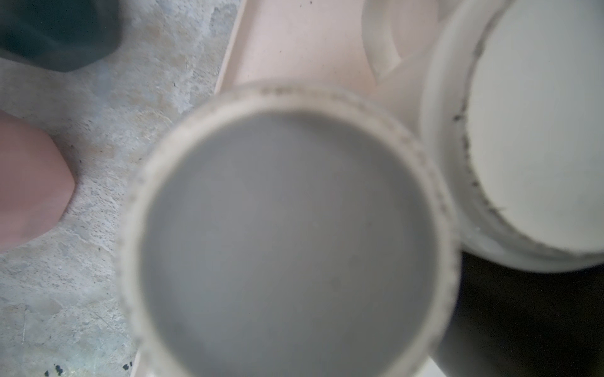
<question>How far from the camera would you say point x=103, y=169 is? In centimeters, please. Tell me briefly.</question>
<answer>From where the picture was taken, point x=103, y=169 is about 13.5 cm away.</answer>
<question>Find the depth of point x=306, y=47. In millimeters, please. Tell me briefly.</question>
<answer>From where the picture was taken, point x=306, y=47 is about 127 mm away.</answer>
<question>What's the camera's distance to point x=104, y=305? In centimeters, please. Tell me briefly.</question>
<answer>Along the camera's viewing axis, point x=104, y=305 is 14.3 cm out.</answer>
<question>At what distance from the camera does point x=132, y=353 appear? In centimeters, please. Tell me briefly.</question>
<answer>Looking through the camera, point x=132, y=353 is about 14.6 cm away.</answer>
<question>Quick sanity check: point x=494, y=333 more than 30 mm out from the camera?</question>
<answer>yes</answer>
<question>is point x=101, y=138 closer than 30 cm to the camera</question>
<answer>yes</answer>
